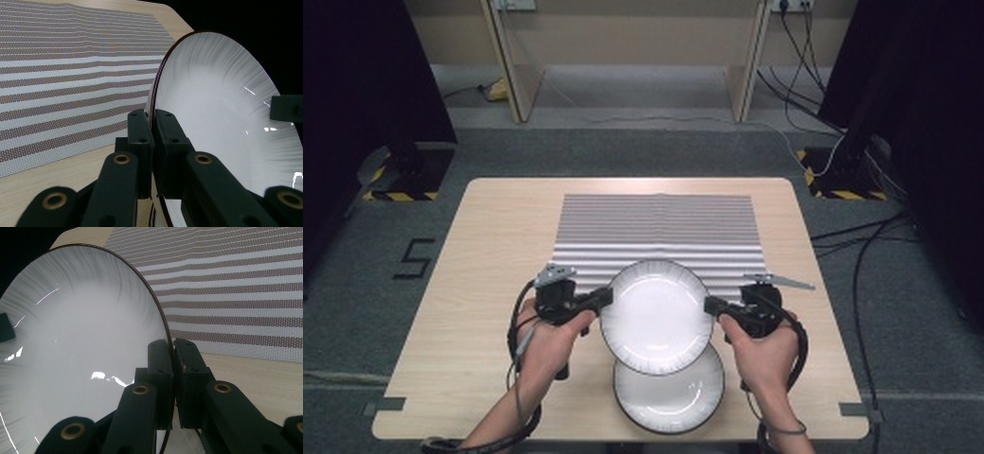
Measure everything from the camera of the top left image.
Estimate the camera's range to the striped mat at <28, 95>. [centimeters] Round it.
23 centimeters

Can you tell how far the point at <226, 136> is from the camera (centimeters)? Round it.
20 centimeters

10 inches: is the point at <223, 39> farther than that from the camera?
No

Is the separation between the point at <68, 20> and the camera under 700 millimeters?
Yes

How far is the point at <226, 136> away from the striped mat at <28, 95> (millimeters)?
223 millimeters

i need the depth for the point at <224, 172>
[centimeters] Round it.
6 centimeters

